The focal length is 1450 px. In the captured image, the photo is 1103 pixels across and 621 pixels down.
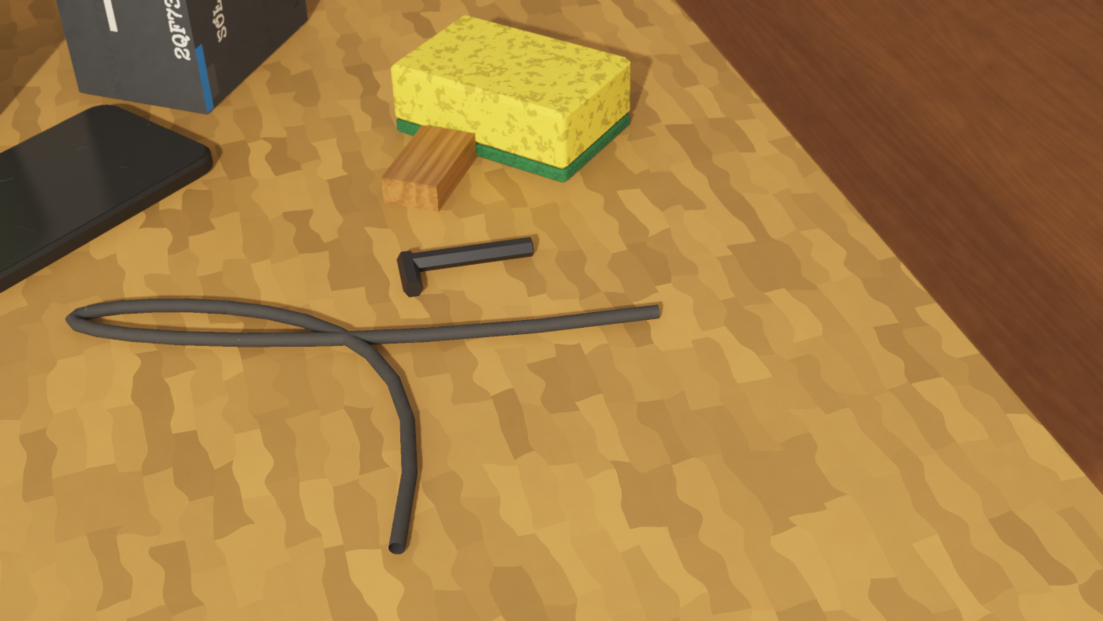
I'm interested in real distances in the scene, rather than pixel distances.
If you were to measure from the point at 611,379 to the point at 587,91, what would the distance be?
14.5 centimetres

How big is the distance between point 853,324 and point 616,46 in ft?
0.75

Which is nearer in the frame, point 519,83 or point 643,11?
point 519,83

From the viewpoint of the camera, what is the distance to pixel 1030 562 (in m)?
0.42

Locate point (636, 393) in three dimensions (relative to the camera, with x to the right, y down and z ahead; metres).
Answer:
(0.028, 0.028, 0.485)

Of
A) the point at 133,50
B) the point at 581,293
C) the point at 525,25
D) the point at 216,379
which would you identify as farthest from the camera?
the point at 525,25

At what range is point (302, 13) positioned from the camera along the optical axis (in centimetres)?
70.4

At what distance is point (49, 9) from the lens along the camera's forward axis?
728 millimetres

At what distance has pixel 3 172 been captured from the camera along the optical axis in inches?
23.25

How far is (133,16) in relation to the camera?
0.62m

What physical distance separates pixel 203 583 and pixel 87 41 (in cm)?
31.1

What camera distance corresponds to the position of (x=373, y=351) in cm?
49.8

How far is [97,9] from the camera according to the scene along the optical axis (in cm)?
62.5

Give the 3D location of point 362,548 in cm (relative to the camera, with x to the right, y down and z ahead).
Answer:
(-5.6, 7.1, 43.2)

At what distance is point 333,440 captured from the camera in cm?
47.0

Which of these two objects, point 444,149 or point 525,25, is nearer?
point 444,149

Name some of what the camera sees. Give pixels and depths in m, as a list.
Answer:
- block (428, 168): 0.578 m
- hex key (457, 259): 0.541 m
